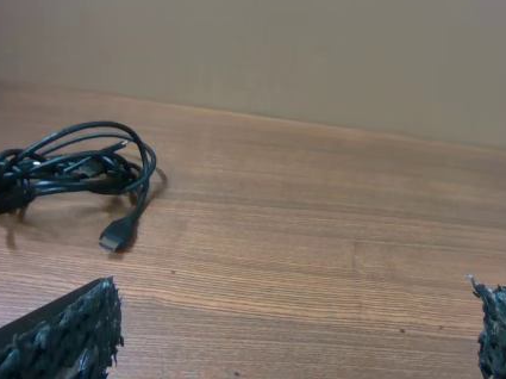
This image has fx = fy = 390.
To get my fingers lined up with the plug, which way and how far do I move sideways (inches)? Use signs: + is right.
-6.4
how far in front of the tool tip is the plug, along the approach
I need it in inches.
7.9
